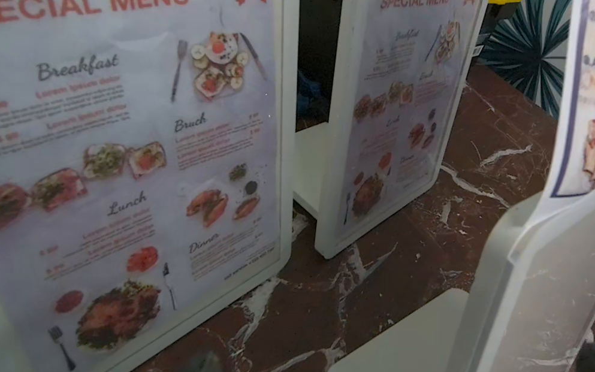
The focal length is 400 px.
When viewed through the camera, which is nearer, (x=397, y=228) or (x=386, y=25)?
(x=386, y=25)

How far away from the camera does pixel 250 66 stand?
231mm

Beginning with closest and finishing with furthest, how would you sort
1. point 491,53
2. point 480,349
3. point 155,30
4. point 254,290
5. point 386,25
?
point 480,349, point 155,30, point 386,25, point 254,290, point 491,53

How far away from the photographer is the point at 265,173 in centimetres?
28.0

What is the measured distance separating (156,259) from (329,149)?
0.386 feet

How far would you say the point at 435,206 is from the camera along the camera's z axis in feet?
1.369

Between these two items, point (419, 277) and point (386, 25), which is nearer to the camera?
point (386, 25)

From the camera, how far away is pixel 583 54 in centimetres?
9.7

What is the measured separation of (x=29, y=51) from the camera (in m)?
0.171

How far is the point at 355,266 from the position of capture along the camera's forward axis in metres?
0.354

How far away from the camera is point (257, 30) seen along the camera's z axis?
0.730 feet

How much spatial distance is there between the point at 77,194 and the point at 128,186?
0.068 feet

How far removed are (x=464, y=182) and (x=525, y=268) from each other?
352mm

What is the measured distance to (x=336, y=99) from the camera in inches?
10.30

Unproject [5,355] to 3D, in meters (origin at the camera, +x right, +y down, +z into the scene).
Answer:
(-0.124, 0.068, 0.228)

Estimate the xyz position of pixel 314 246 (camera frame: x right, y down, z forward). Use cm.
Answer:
(1.8, 4.7, 36.0)

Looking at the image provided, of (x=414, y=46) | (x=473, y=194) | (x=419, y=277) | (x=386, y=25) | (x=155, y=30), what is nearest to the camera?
(x=155, y=30)

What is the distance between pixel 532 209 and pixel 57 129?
0.186m

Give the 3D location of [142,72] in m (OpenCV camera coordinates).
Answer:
(-0.067, -0.049, 0.200)

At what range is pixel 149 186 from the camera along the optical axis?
23.2 centimetres

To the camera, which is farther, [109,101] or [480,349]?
[109,101]

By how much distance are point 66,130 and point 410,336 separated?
0.252m

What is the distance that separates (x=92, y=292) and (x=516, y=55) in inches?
28.78
